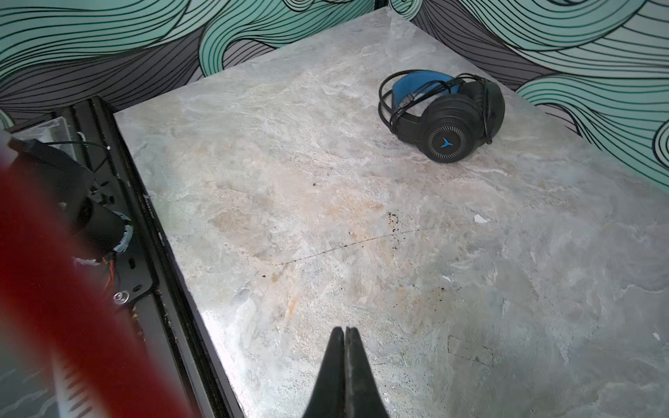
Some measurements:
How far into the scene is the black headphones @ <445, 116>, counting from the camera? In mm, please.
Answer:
It's about 350 millimeters away.
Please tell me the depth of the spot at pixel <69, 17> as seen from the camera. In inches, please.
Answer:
About 14.9 inches.
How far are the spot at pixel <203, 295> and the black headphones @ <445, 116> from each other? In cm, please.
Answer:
Just about 41.2 centimeters.
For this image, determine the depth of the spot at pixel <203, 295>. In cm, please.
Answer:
The depth is 31.0 centimeters.
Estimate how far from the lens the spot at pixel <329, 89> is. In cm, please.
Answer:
Estimated at 50.3 centimeters.
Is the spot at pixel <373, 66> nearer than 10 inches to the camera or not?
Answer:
no
